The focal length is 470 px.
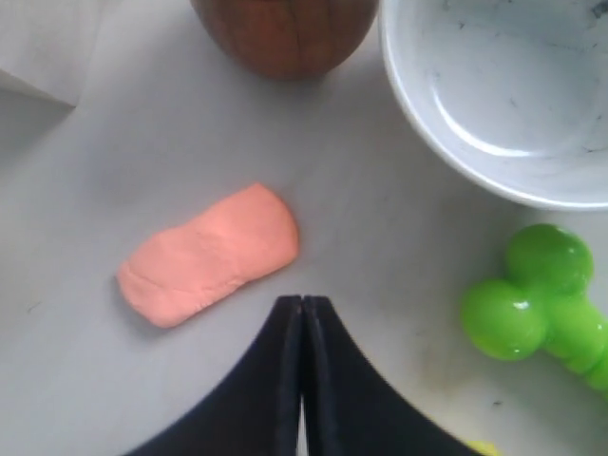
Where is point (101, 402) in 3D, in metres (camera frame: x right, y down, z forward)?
(-0.087, 0.085, 0.205)

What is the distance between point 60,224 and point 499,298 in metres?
0.187

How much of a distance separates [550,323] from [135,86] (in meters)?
0.199

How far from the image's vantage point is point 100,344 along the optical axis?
207 millimetres

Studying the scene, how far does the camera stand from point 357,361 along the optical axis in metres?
0.085

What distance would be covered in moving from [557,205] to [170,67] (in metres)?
0.167

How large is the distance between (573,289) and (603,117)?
0.074 m

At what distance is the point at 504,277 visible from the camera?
0.191 metres

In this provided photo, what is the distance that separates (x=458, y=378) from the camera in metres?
0.201

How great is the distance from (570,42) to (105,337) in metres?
0.239

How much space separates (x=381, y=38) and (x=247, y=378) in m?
0.123

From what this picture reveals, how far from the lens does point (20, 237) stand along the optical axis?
0.691 feet

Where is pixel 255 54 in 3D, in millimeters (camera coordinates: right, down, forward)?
(-17, -54, 166)

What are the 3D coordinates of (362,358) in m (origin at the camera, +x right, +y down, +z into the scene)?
(0.011, 0.028, 0.087)

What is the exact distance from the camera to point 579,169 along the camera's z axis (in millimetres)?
183

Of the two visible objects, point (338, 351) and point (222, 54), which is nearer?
point (338, 351)

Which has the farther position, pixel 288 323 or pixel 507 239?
pixel 507 239

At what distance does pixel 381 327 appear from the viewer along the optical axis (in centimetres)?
20.4

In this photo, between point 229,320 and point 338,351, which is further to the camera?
point 229,320

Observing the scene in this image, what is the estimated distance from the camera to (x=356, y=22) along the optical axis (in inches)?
6.50

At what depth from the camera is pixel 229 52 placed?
17.8 cm
